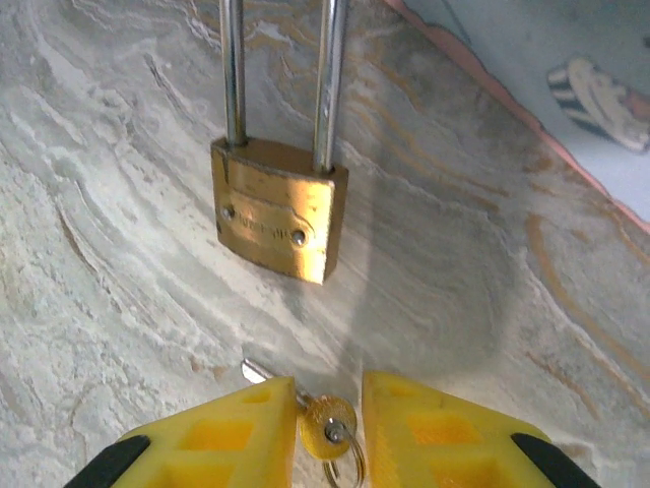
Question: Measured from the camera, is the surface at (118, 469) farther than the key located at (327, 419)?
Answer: Nope

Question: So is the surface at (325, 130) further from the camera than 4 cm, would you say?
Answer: Yep

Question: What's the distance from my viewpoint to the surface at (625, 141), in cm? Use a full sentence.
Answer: From where the picture was taken, the surface at (625, 141) is about 7.8 cm away.

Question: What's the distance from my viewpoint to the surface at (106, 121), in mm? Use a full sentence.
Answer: From the lens, the surface at (106, 121) is about 118 mm away.

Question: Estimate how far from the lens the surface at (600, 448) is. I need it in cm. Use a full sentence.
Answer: The camera is separated from the surface at (600, 448) by 8.1 cm.

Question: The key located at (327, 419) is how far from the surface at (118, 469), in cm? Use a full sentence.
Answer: A straight line from the surface at (118, 469) to the key located at (327, 419) would be 4.9 cm long.

